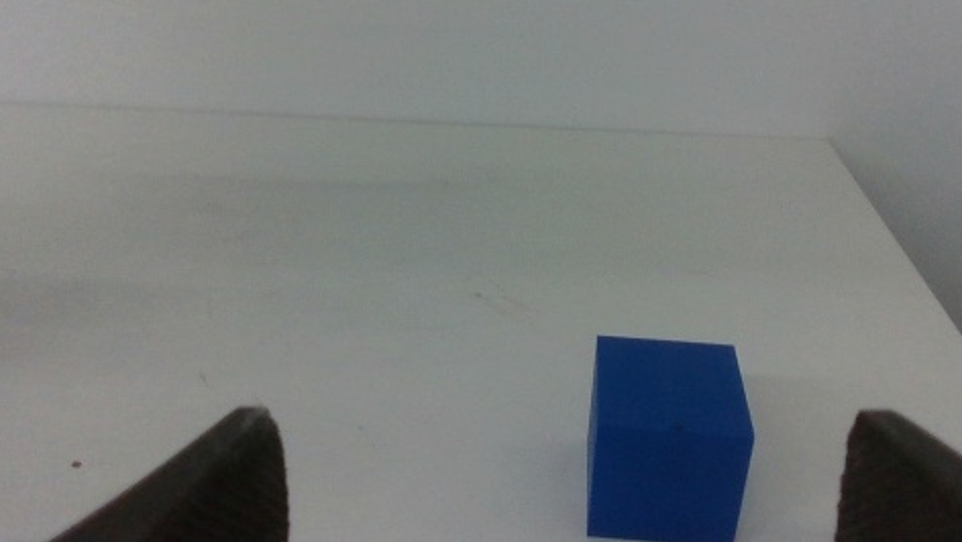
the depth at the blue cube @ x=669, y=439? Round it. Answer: 0.29 m from the camera.
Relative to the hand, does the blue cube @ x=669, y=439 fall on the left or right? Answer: Hmm, right.
